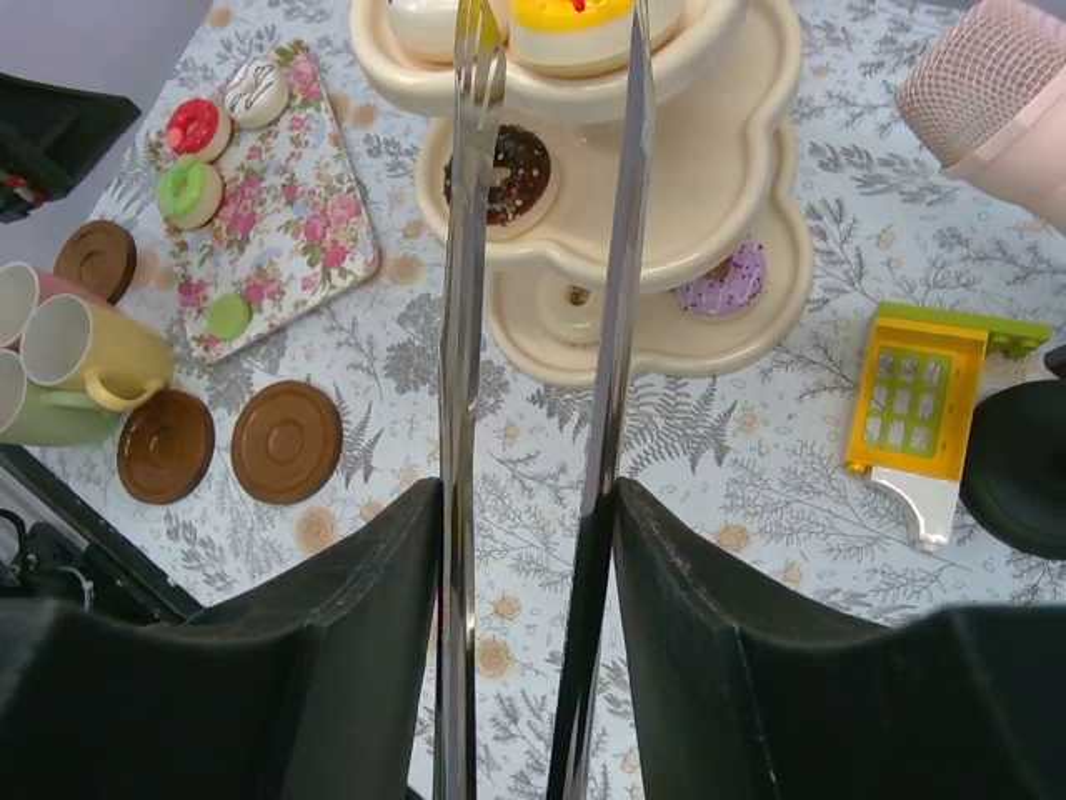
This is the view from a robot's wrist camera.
If the robot was trying to centre the yellow cup, did its aim overshoot to the right?
yes
If this photo were flipped upside down, would the chocolate donut at pixel (523, 187) appear above the yellow cup?
no
From the camera's viewpoint, should the chocolate donut at pixel (523, 187) be moved right or left to close the sideways gap to the yellow cup?
left
If a grasp were aimed at the exact centre of this view, on which side of the gripper would the cream donut at pixel (257, 90) be, right or left?
left
Suppose a depth-based mist overlay is applied to the picture. Which of the yellow cup or the chocolate donut at pixel (523, 187) would be hidden more by the mist?
the yellow cup
Someone ordered these by distance from the lens, farthest first: the chocolate donut at pixel (523, 187), then the yellow cup. Is that wrong or correct?
wrong
